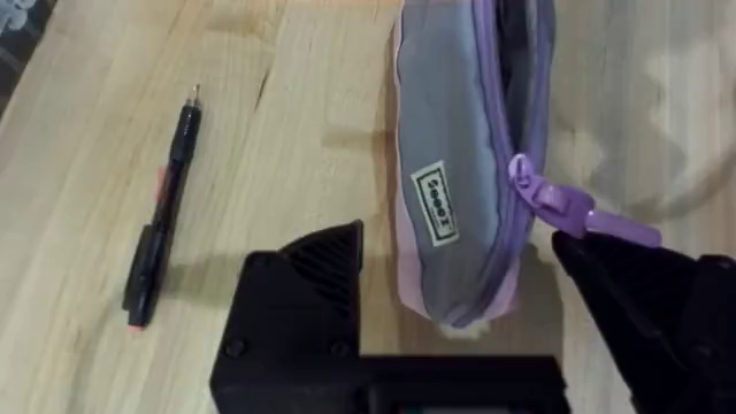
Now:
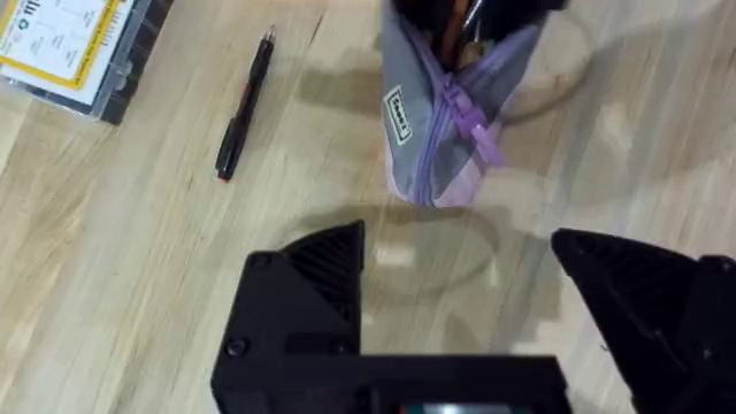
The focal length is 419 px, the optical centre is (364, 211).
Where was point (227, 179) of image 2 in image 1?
[143, 326]
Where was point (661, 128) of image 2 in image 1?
[693, 178]
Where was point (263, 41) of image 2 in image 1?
[187, 109]
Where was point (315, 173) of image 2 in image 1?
hidden
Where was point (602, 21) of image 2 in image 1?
[602, 64]
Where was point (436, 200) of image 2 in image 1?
[486, 313]
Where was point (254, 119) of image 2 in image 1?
[182, 221]
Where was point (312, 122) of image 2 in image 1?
[273, 216]
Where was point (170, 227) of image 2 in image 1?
out of view
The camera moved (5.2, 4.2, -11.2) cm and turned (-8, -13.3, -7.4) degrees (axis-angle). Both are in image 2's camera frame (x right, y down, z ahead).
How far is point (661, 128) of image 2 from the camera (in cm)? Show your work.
Match in image 1: (693, 178)
Lens distortion: small
Without the rotation = (693, 178) rotated by (8, 13.3, 7.4) degrees = (904, 164)
Shift in x = 904 − 661 = 243 px
Pixels from centre = 904 − 364 = 540 px
Depth = (focal length × move right − pixels from centre × move ahead) / shift = (419 × 5.2 − 540 × (-11.2)) / 243 = (2178.8 − (-6048)) / 243 = 8226.8 / 243 = 33.9 cm
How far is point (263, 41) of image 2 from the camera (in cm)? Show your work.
Match in image 1: (187, 109)
Lens distortion: small
Without the rotation = (187, 109) rotated by (8, 13.3, 7.4) degrees = (305, 37)
Shift in x = 305 − 263 = 42 px
Pixels from centre = 305 − 364 = -59 px
Depth = (focal length × move right − pixels from centre × move ahead) / shift = (419 × 5.2 − (-59) × (-11.2)) / 42 = (2178.8 − 660.8) / 42 = 1518 / 42 = 36.1 cm
